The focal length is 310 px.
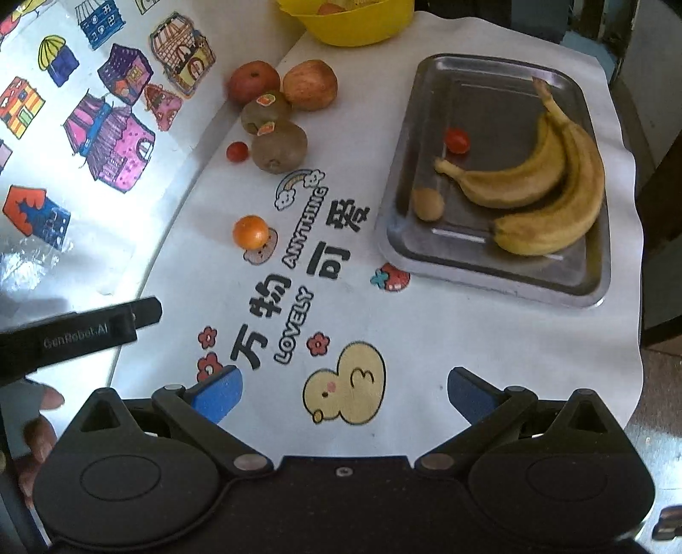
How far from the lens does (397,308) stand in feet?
0.809

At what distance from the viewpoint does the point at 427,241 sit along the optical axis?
257mm

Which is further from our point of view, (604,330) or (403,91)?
(403,91)

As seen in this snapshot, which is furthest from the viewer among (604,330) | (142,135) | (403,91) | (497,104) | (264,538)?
(403,91)

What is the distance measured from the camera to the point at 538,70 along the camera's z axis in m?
0.267

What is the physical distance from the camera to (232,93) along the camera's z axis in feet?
1.113

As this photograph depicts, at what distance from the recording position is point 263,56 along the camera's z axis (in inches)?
14.88

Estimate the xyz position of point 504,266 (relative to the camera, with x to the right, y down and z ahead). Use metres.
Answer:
(0.130, -0.022, 0.233)

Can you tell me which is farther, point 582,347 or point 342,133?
point 342,133

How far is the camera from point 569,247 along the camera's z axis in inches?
8.71

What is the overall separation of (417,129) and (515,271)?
0.570ft

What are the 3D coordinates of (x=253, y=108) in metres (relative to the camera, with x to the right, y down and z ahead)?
(-0.103, -0.212, 0.310)

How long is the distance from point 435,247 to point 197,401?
0.217m

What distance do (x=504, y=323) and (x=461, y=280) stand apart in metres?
0.048

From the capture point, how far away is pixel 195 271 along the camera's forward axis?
1.006ft

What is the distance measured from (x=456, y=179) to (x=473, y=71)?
0.198m

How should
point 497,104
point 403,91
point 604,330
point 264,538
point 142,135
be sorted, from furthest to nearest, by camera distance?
point 403,91, point 497,104, point 142,135, point 604,330, point 264,538

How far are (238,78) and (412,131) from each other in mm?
239

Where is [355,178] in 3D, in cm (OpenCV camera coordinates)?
(1.1, -11.2, 29.5)

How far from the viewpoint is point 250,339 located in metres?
0.269

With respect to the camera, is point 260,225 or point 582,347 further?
point 260,225

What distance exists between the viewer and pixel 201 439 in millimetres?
61

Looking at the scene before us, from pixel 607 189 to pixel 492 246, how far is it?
0.159 m
